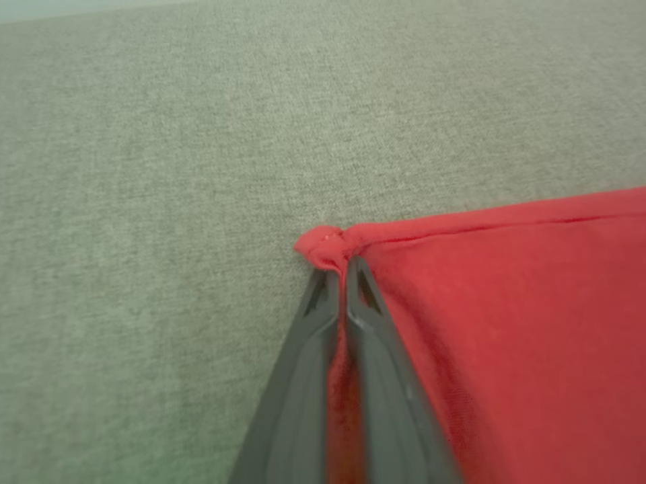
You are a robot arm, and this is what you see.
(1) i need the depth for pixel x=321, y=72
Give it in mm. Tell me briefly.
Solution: About 141 millimetres from the camera.
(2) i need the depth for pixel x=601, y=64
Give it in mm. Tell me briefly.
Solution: About 163 millimetres from the camera.
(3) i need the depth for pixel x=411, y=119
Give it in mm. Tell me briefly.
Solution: About 130 millimetres from the camera.
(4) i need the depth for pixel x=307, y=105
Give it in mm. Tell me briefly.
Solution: About 130 millimetres from the camera.
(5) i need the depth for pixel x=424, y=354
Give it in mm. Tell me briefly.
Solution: About 87 millimetres from the camera.
